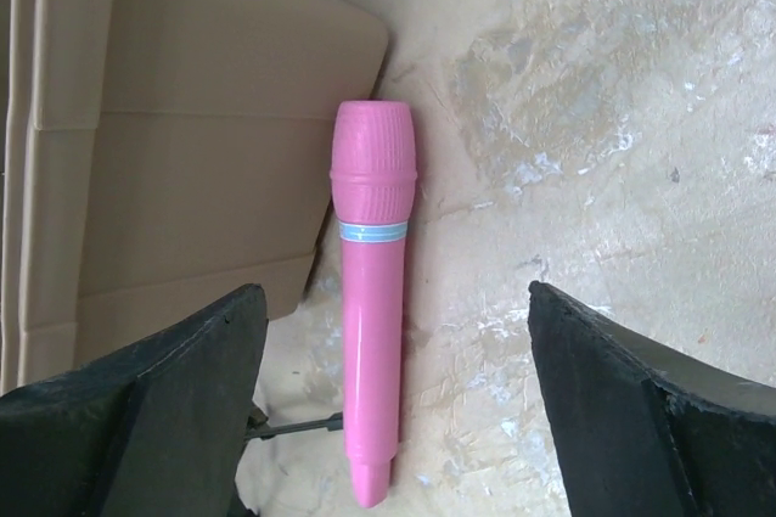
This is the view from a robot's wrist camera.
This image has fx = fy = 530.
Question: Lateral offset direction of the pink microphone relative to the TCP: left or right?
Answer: Left

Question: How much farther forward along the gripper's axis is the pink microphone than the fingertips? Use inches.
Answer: Approximately 4.9 inches

